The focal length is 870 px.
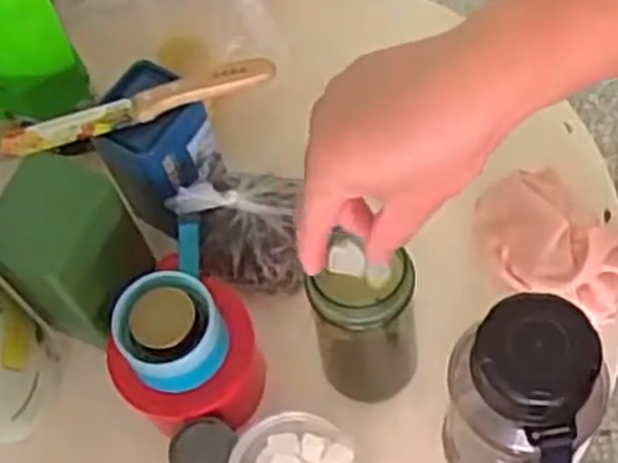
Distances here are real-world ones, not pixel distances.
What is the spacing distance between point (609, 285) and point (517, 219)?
89 millimetres

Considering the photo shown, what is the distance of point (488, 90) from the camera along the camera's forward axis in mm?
386

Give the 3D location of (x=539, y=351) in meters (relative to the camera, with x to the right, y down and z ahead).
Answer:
(0.119, 0.062, 0.446)

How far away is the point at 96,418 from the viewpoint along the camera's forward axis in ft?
2.186

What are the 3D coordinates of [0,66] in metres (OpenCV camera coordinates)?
(-0.236, -0.126, 0.662)

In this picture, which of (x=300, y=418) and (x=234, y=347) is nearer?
(x=300, y=418)

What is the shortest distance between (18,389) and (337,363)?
231 mm

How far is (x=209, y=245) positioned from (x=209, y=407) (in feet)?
0.460

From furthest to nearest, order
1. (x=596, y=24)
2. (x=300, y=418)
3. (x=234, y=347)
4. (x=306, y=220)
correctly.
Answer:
(x=234, y=347), (x=300, y=418), (x=306, y=220), (x=596, y=24)

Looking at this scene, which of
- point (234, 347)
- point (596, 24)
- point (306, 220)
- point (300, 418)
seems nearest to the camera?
point (596, 24)

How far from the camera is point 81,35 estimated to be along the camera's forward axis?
77.0 centimetres

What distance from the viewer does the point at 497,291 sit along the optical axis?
0.666 metres

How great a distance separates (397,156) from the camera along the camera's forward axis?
0.404 metres

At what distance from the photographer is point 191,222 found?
64.5cm

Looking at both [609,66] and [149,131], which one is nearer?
[609,66]

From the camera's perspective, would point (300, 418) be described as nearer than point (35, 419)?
Yes

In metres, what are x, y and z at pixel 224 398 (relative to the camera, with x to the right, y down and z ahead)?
(-0.058, 0.114, 0.592)

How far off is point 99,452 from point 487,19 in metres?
0.443

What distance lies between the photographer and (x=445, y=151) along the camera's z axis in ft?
1.314

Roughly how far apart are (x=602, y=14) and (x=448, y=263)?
33.6 cm

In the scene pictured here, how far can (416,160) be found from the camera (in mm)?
404

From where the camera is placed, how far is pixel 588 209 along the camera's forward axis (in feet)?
2.278

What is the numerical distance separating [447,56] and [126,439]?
40.9 cm
